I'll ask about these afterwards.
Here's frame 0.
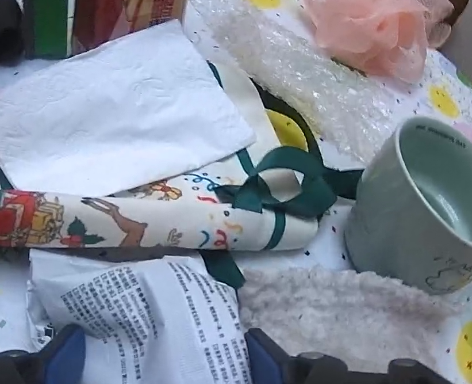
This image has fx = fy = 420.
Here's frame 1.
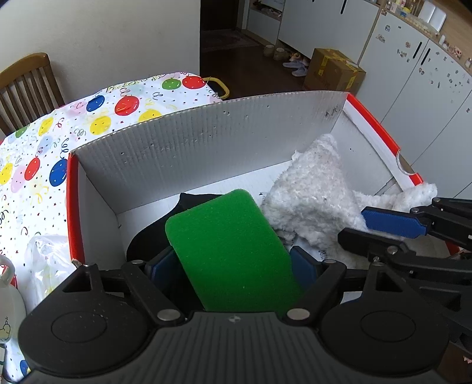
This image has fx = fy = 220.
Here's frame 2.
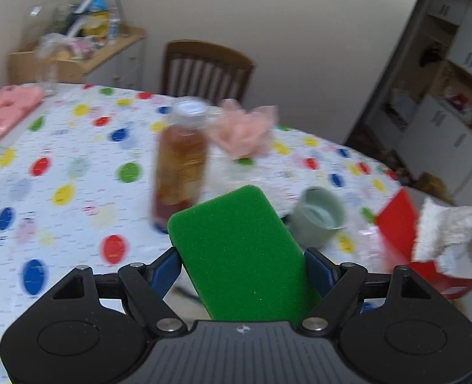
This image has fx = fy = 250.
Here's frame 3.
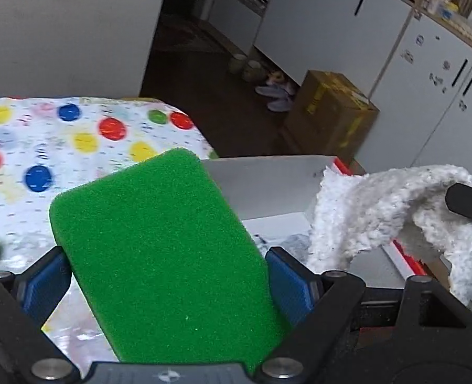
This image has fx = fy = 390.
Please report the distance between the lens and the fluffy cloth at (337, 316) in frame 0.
182 mm
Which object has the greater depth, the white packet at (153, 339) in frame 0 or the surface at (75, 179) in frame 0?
the surface at (75, 179) in frame 0
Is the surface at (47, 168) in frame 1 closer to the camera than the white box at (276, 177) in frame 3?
yes
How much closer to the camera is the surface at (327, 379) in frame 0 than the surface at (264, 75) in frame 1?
1634 mm
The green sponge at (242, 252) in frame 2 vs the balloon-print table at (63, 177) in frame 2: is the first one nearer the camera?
yes
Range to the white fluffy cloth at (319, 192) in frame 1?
160 mm
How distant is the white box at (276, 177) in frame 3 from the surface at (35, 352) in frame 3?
433 mm
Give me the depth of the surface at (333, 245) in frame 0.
234 mm
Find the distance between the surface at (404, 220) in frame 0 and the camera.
185 mm
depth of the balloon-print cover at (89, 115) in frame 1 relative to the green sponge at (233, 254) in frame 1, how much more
156 mm
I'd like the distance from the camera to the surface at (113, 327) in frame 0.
143 mm
